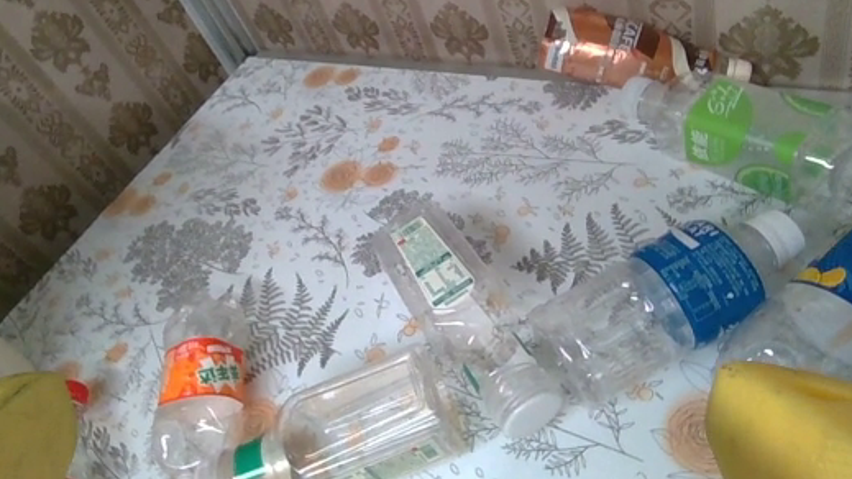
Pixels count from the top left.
[request] If the blue-label bottle @ 690,286 were pushed directly toward the centre of the photo, which way would it move in the image, left or right?
A) left B) right
[reply] A)
[request] In a frame centered on the blue-label bottle @ 690,286 with image x pointing right, is the x coordinate of the orange-label bottle @ 201,376 positive or negative?
A) negative B) positive
[reply] A)
[request] If you spun the picture half a turn, which of the blue-label bottle @ 690,286 or the orange-label bottle @ 201,376 would sit lower in the frame?
A) the orange-label bottle B) the blue-label bottle
[reply] B)
[request] When handing tools across in bottom-to-top image order, which of the orange-label bottle @ 201,376 or the blue-label bottle @ 690,286 passes over first?
A) the blue-label bottle B) the orange-label bottle
[reply] B)
